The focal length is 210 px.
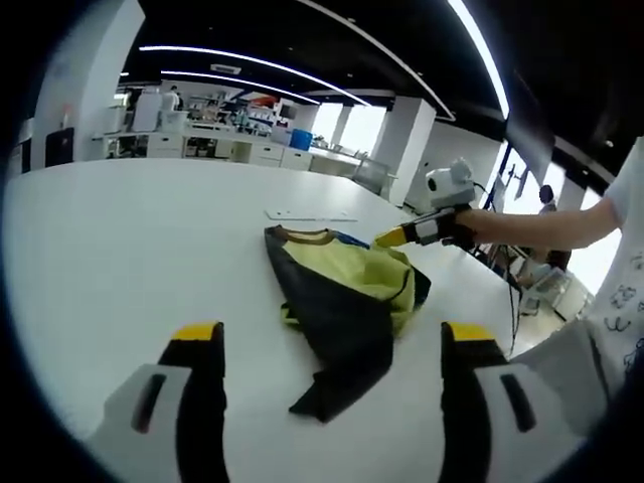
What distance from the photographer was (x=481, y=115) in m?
3.072

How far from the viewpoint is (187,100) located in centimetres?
431.3

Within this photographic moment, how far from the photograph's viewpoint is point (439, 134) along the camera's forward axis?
4539 mm

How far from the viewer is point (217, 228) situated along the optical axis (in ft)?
1.239

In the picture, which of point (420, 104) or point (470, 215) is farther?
point (420, 104)

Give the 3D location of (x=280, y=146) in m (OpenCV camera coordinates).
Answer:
(-0.600, -1.046, 2.291)

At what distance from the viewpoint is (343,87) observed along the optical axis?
191.16 inches

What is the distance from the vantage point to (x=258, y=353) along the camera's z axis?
0.192 metres

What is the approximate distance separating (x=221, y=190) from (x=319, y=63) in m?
4.936

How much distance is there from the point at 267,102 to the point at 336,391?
7436mm

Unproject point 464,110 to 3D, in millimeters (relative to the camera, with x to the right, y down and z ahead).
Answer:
(2881, -2709, 3313)

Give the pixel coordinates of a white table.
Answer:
(121, 252)

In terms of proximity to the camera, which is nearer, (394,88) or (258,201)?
(258,201)

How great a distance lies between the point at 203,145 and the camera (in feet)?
12.477

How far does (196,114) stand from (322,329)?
654.2 cm

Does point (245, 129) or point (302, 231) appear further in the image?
point (245, 129)

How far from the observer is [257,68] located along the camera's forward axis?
4422 millimetres

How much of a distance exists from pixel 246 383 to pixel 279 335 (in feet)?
0.251
